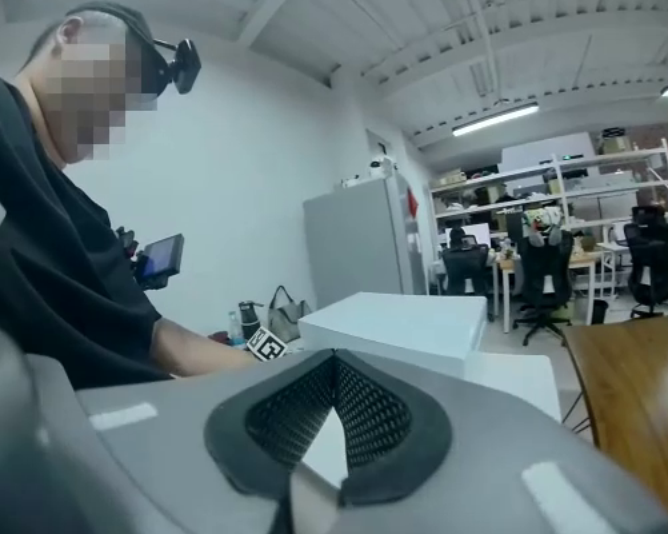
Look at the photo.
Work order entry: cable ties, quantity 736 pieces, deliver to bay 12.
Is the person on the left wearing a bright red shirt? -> No, the shirt is black.
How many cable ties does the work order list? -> 736 pieces
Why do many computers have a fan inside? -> The fan moves air to carry heat away so the parts don't overheat.
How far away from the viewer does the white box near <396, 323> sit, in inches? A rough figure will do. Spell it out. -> eighteen inches
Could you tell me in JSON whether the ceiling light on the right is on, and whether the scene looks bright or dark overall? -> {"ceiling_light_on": true, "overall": "bright"}
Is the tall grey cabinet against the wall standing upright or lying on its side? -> Standing upright
